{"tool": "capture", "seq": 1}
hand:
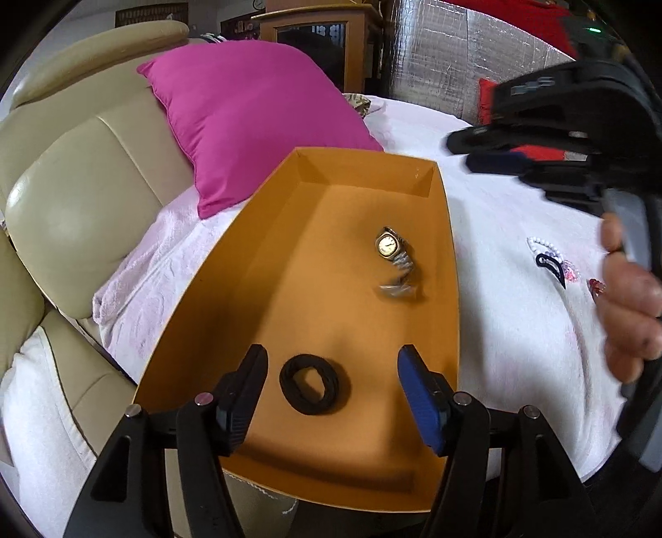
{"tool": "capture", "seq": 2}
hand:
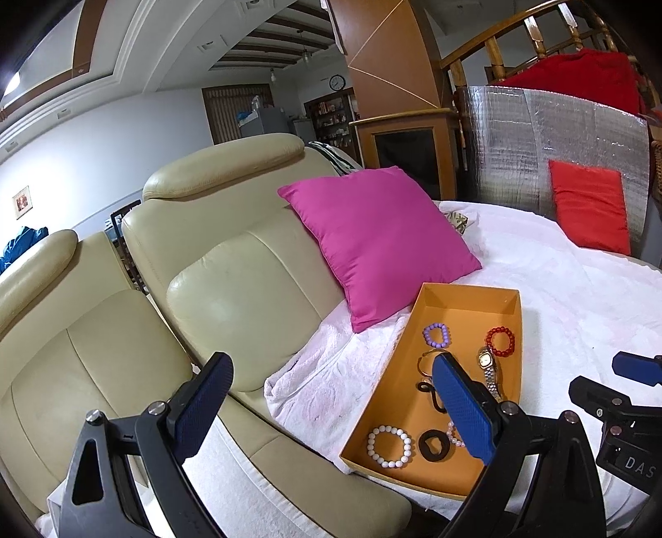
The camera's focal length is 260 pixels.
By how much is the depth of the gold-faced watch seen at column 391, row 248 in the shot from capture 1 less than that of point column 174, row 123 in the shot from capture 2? 262.3 centimeters
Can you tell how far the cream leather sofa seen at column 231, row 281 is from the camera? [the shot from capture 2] 48.5 centimeters
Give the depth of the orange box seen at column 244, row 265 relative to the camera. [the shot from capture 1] 26.5 centimeters
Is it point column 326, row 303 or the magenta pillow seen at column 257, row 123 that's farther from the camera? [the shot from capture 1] the magenta pillow seen at column 257, row 123
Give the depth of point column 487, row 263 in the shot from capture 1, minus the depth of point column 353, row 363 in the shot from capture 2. -17.3 centimeters
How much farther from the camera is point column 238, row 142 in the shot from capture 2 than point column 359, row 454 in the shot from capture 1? 43.5 centimeters
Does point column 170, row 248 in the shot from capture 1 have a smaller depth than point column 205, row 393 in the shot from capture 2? no
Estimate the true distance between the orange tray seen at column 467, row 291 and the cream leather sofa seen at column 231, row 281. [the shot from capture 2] 46.8 centimeters
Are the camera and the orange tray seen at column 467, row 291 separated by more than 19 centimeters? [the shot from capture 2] yes
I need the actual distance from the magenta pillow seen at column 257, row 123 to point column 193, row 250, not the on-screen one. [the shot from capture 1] 19.9 centimeters
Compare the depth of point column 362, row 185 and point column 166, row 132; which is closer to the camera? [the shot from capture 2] point column 362, row 185
